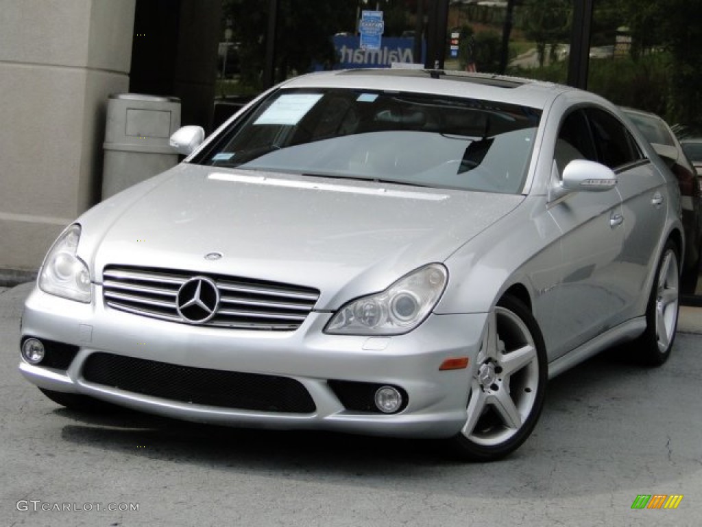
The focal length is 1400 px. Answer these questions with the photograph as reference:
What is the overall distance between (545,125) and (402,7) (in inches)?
192

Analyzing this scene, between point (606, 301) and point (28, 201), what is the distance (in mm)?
4632

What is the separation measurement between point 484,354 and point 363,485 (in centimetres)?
69

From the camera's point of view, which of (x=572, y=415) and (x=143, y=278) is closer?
(x=143, y=278)

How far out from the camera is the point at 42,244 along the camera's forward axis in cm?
959

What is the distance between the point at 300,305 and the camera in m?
4.96

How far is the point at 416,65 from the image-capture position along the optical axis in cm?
1107

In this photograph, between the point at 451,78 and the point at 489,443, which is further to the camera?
the point at 451,78

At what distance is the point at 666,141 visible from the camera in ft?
33.4

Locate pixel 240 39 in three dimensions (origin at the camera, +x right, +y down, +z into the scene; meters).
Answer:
(-0.91, -1.84, 11.50)

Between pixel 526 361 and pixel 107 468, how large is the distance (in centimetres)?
168

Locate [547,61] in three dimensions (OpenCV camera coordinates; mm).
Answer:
(1508, -1550, 10750)

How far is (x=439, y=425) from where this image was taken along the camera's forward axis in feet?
16.6

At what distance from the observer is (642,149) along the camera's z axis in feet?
25.5

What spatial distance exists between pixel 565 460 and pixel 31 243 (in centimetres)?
513

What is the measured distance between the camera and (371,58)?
11219mm

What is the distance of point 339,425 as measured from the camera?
502 centimetres

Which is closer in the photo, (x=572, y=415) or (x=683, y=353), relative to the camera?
(x=572, y=415)

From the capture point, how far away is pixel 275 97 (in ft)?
23.0

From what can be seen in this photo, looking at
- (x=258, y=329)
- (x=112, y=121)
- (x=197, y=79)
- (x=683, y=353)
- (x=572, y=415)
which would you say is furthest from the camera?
(x=197, y=79)

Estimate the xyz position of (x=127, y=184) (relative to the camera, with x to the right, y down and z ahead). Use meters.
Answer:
(-1.54, -0.55, 9.65)

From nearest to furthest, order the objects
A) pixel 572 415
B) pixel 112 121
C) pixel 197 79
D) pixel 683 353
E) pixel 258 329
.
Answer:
1. pixel 258 329
2. pixel 572 415
3. pixel 683 353
4. pixel 112 121
5. pixel 197 79

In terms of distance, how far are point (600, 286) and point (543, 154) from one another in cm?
71
